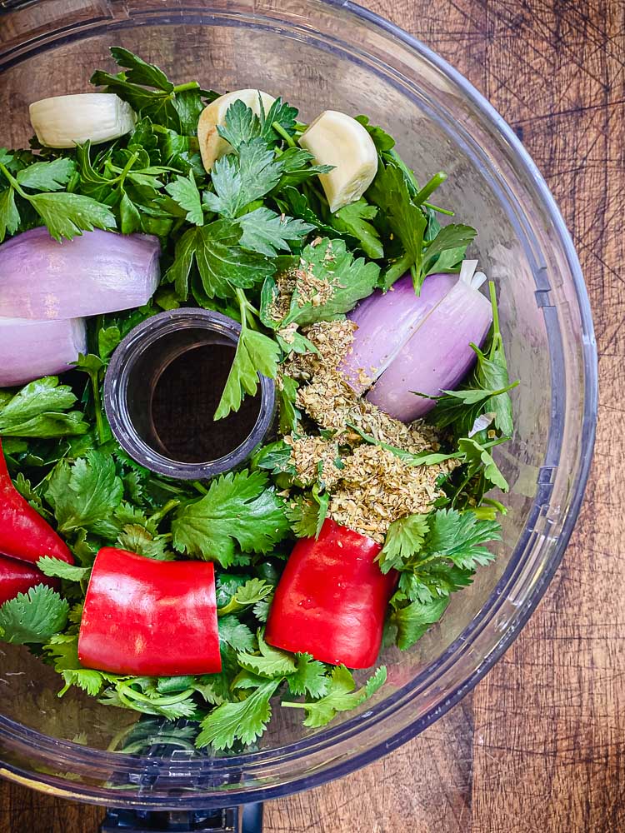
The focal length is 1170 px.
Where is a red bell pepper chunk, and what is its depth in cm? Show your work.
Location: (332, 599)
Endpoints: (320, 659), (345, 527)
Apparent size = √((345 - 320)² + (659 - 527)²) = 134 px
Physical size ≈ 3.6 cm
Depth = focal length · physical size / apparent size = 1170 · 3.6 / 134 = 31.4 cm
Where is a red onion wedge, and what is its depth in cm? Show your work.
Location: (435, 349)
Endpoints: (390, 414), (485, 276)
Apparent size = √((485 - 390)² + (414 - 276)²) = 168 px
Physical size ≈ 4.6 cm
Depth = focal length · physical size / apparent size = 1170 · 4.6 / 168 = 32.0 cm
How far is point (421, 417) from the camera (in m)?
0.332
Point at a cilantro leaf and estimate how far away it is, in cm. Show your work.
Location: (231, 519)
Endpoints: (173, 540), (281, 501)
Apparent size = √((281 - 173)² + (540 - 501)²) = 115 px
Physical size ≈ 3.1 cm
Depth = focal length · physical size / apparent size = 1170 · 3.1 / 115 = 31.5 cm
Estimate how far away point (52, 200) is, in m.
0.308
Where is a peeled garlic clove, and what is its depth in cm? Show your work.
Location: (81, 119)
Endpoints: (31, 122), (135, 116)
Apparent size = √((135 - 31)² + (122 - 116)²) = 104 px
Physical size ≈ 2.8 cm
Depth = focal length · physical size / apparent size = 1170 · 2.8 / 104 = 31.5 cm
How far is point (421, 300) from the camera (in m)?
0.325
